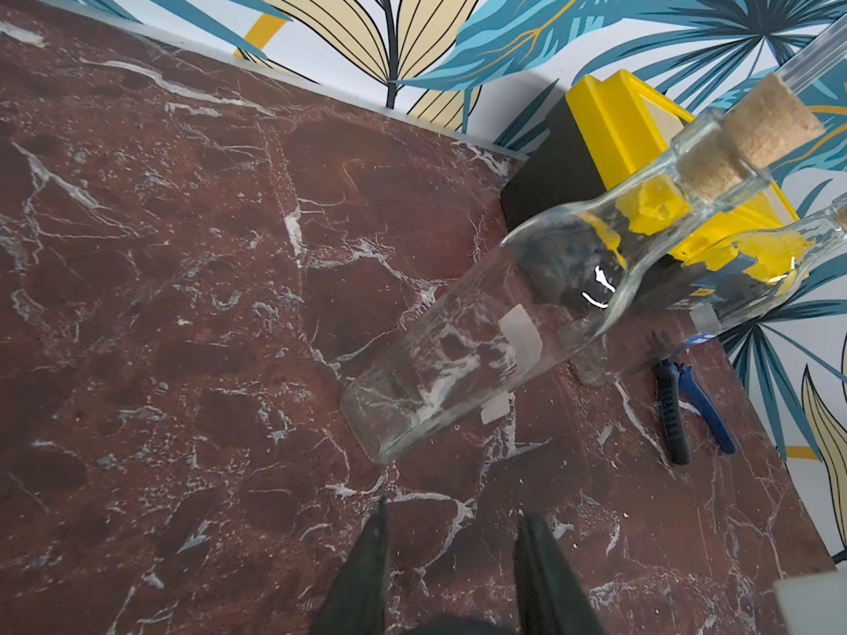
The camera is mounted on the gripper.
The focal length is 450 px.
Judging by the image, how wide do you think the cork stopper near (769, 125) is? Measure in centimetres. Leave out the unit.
1.9
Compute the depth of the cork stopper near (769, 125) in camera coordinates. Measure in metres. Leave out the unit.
0.132
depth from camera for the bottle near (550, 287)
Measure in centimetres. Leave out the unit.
17.8
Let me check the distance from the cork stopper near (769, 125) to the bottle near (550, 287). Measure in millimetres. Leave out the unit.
85
